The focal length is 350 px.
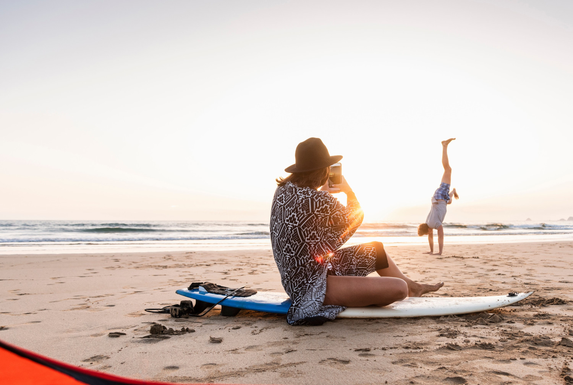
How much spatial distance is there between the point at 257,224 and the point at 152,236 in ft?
60.0

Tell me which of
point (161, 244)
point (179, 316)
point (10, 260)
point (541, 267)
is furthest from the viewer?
point (161, 244)

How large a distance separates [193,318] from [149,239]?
13.7 meters

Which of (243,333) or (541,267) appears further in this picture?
(541,267)

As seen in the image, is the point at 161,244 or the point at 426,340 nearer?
the point at 426,340

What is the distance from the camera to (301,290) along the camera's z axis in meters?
2.56

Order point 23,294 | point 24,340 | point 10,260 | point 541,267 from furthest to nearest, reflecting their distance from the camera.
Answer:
point 10,260 → point 541,267 → point 23,294 → point 24,340

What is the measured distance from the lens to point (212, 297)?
3.06 metres

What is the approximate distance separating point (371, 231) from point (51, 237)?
17948mm

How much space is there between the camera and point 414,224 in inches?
1166

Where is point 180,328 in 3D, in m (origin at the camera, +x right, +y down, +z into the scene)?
(-0.81, 1.04, 2.67)

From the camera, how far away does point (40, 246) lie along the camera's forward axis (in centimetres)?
1185

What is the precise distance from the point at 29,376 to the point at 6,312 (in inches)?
106

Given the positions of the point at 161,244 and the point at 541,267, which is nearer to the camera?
the point at 541,267

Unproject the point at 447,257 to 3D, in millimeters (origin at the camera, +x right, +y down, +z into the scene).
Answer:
(3540, 1429, 7648)

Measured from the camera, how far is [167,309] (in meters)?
3.16

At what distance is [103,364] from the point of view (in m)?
1.93

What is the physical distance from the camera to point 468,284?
4.38m

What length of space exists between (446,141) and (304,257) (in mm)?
5679

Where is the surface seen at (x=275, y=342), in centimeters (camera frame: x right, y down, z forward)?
(-7, 98, 226)

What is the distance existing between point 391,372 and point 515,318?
155 centimetres

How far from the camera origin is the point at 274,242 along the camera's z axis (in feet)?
8.67

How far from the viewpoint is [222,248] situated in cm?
1091
